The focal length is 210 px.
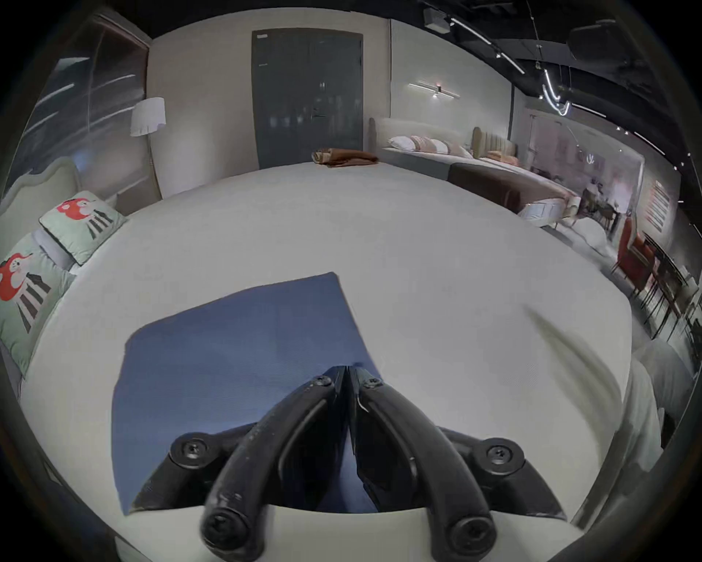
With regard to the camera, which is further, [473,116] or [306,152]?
[473,116]

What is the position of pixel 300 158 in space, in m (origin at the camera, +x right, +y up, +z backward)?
(-0.673, 1.619, -2.404)

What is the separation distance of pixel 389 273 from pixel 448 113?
4123mm

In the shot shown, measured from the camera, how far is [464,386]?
0.13 m

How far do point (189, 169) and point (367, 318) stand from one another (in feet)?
9.49

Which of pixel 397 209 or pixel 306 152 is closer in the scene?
pixel 397 209

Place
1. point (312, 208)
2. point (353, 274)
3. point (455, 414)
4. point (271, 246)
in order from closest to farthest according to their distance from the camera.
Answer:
point (455, 414)
point (353, 274)
point (271, 246)
point (312, 208)

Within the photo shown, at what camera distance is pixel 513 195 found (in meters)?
1.09

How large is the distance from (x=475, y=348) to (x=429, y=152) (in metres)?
2.94

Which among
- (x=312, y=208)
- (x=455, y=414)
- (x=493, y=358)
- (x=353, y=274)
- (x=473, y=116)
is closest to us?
(x=455, y=414)

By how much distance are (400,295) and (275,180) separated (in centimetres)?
70.9

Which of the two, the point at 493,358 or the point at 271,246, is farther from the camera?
the point at 271,246

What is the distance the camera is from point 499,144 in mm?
3289

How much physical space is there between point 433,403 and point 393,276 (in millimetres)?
148

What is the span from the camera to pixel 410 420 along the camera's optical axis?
0.06 metres

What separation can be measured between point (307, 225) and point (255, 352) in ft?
0.83

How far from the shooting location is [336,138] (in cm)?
242.1

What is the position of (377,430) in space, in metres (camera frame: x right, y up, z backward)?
(0.010, -0.057, -0.066)

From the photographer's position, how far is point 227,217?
411 mm

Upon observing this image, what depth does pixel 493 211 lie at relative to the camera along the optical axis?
0.47 metres

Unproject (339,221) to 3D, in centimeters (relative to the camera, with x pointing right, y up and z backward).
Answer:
(-2.2, 10.7, -36.4)

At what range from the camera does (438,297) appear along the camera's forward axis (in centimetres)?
21.2

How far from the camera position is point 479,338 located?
0.17 meters
